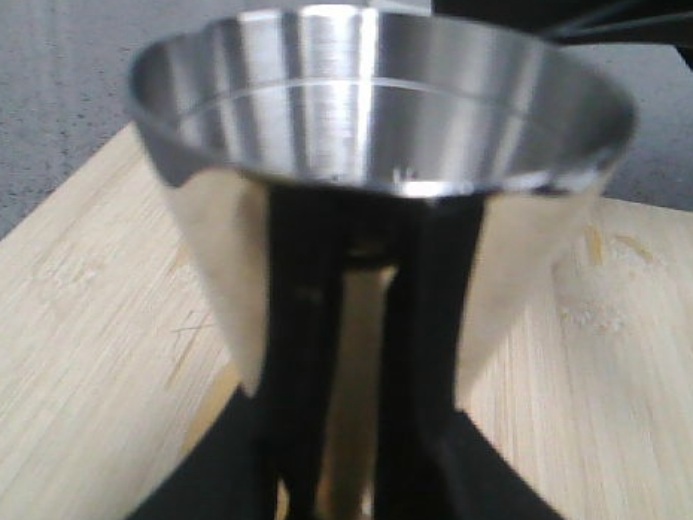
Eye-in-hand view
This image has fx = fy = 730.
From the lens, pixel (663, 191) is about 14.0 inches away.
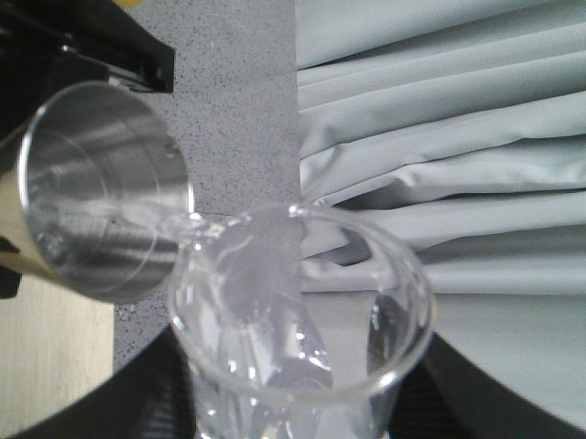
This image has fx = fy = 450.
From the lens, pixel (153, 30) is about 13.1 inches away.
